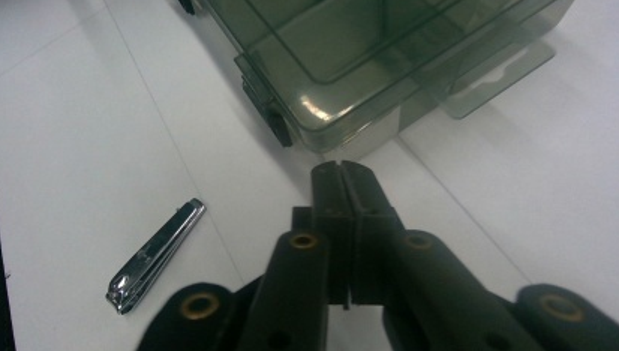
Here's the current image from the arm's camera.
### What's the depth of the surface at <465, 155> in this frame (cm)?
13.9 cm.

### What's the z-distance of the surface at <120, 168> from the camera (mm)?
176 mm.

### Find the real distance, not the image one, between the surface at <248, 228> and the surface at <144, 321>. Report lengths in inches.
2.4 in.

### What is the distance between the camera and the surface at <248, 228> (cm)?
14.9 cm.

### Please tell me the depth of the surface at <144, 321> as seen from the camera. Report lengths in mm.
144 mm.

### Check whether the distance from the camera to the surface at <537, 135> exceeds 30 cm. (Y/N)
N.

